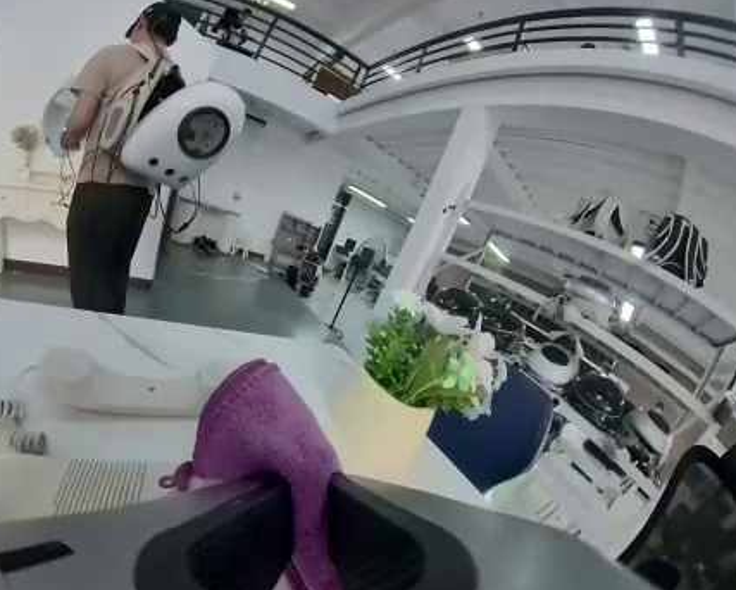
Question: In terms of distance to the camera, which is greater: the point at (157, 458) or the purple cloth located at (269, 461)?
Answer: the point at (157, 458)

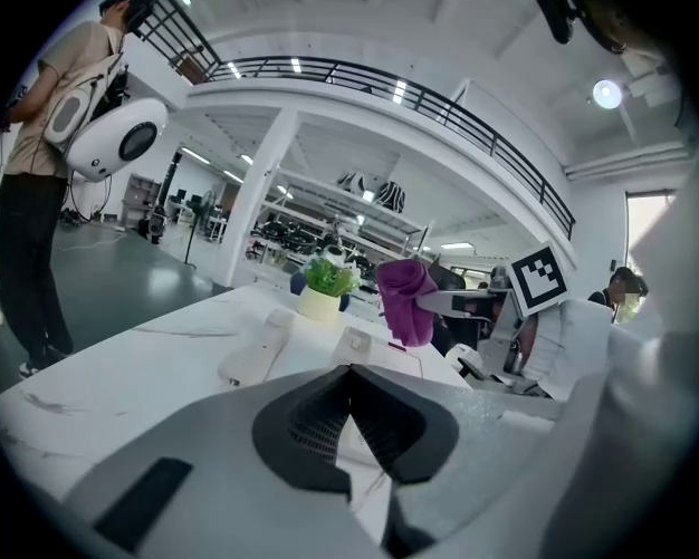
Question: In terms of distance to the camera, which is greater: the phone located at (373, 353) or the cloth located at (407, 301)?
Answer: the phone

